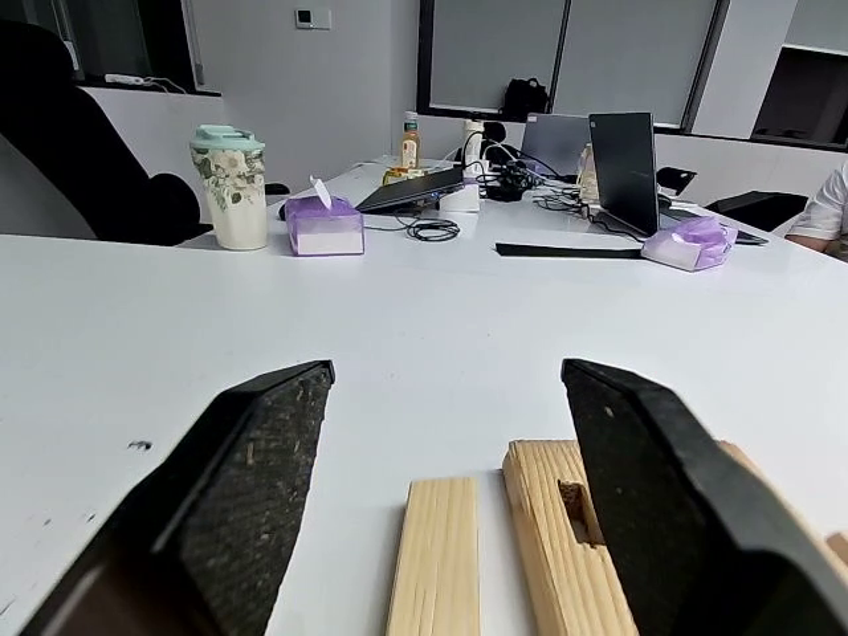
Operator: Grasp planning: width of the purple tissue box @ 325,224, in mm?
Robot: approx. 72 mm
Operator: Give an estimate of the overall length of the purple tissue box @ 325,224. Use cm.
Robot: approx. 10.3 cm
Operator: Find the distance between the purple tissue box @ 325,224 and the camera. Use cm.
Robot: approx. 56.3 cm
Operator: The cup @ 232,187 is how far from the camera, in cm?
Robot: approx. 52.5 cm
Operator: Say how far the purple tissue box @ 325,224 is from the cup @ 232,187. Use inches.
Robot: approx. 4.8 in
